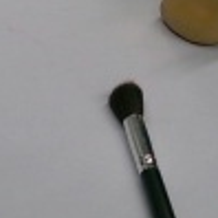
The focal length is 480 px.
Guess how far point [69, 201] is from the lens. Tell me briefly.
Point [69, 201] has a depth from the camera of 0.275 m.
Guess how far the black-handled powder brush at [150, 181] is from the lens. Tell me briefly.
The black-handled powder brush at [150, 181] has a depth from the camera of 0.285 m.
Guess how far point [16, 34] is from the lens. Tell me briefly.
Point [16, 34] has a depth from the camera of 0.401 m.
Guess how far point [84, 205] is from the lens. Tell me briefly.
Point [84, 205] has a depth from the camera of 0.275 m.
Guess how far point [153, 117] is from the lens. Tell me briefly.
Point [153, 117] has a depth from the camera of 0.346 m.
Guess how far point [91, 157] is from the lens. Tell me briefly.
Point [91, 157] has a depth from the camera of 0.305 m.
